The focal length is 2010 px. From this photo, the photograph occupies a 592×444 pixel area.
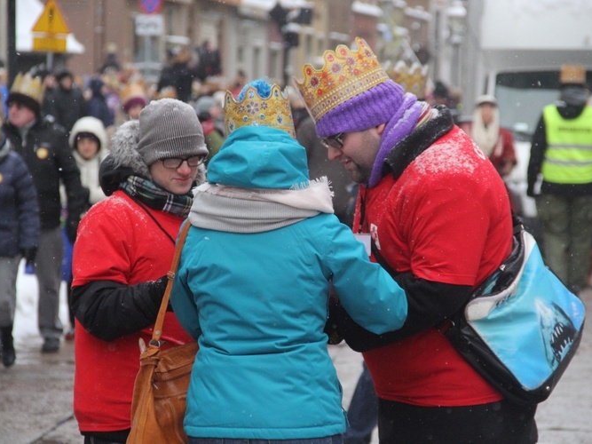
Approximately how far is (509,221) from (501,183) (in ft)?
0.40

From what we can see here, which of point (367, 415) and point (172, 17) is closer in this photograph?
point (367, 415)

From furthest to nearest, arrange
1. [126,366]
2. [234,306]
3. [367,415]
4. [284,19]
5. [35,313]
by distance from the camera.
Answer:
[284,19] → [35,313] → [367,415] → [126,366] → [234,306]

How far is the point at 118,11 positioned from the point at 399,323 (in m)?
60.7

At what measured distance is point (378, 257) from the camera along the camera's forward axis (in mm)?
6325

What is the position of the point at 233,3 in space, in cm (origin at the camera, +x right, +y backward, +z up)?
(-246, -7938, 866)

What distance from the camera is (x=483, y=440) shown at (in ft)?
20.4

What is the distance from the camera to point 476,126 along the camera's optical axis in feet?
67.8

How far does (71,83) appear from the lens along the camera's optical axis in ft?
109

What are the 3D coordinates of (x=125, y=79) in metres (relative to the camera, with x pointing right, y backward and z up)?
(-3.96, -46.60, 3.31)

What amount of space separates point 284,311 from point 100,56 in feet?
200

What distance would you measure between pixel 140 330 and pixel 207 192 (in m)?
1.01

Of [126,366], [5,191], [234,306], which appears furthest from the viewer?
[5,191]

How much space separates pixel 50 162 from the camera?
1603cm

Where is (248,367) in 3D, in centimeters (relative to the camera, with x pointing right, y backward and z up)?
(-13, -558, -40)

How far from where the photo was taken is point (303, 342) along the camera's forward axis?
5.68 metres

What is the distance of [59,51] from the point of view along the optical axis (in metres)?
22.3

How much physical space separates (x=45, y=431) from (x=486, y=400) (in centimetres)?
557

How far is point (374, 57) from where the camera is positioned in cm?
640

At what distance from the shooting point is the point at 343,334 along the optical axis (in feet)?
20.0

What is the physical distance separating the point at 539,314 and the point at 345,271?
32.8 inches

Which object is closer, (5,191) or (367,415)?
(367,415)
